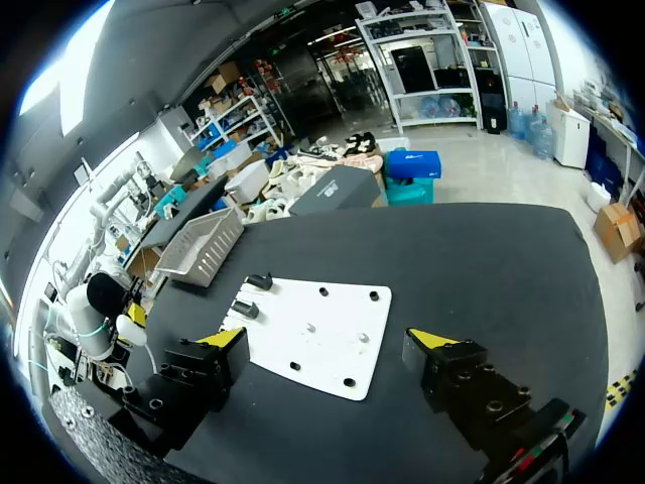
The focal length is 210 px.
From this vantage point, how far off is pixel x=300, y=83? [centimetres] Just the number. 324.7
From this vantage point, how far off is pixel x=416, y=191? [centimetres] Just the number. 111.0
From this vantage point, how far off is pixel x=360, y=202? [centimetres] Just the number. 79.2
